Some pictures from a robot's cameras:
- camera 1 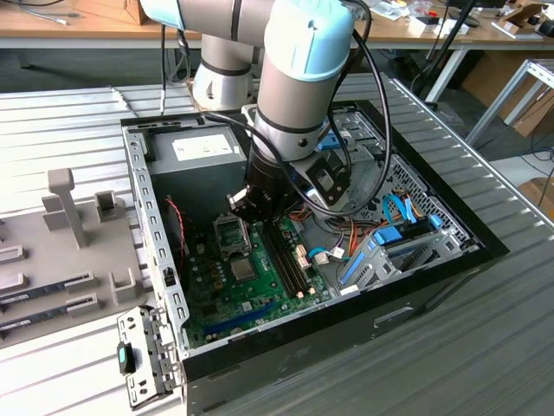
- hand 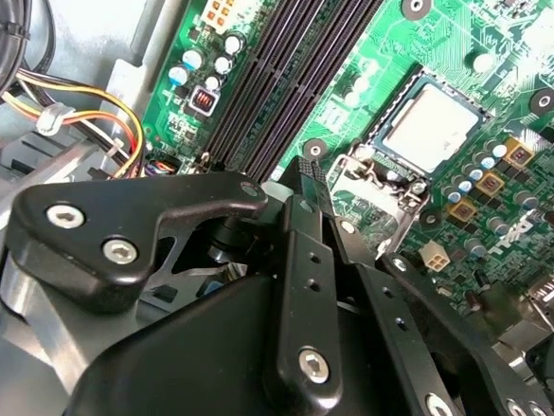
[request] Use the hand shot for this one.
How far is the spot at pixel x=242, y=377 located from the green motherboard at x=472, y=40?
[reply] 16.3 centimetres
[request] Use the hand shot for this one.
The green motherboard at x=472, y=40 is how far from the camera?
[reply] 15.7 centimetres
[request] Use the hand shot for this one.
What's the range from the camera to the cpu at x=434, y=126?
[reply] 16.9 centimetres
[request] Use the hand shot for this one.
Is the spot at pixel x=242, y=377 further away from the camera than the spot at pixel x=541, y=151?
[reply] no
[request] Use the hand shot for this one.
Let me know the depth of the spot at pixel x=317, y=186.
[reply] 14.8 centimetres
